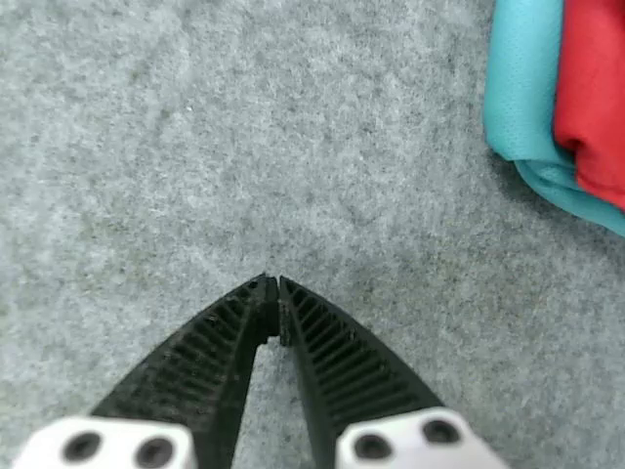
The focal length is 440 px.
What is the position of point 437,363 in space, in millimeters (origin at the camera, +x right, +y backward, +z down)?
(41, -140, 43)

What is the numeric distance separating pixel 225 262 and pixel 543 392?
0.359 feet

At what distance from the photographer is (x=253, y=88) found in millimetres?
140

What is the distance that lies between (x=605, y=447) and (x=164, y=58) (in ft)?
0.62

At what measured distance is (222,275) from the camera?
5.37 inches

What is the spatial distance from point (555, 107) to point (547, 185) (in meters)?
0.02

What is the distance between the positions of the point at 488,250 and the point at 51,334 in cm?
13.7

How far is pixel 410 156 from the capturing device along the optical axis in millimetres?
143

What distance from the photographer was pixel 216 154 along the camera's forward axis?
13.8 cm

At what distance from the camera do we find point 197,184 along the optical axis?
0.450 feet

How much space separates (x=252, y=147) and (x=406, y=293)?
0.07 metres

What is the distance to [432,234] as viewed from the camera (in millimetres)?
142

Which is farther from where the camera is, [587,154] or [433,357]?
[433,357]

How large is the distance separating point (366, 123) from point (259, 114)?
34 mm

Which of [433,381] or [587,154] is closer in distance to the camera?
[587,154]

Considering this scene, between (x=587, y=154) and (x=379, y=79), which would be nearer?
(x=587, y=154)

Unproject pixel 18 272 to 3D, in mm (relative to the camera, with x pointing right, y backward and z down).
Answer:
(-85, -132, 13)

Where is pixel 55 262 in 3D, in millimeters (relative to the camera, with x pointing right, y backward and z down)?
(-75, -133, 10)

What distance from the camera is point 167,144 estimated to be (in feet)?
0.45

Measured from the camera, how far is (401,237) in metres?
0.14

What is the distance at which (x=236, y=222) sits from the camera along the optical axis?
13.8cm
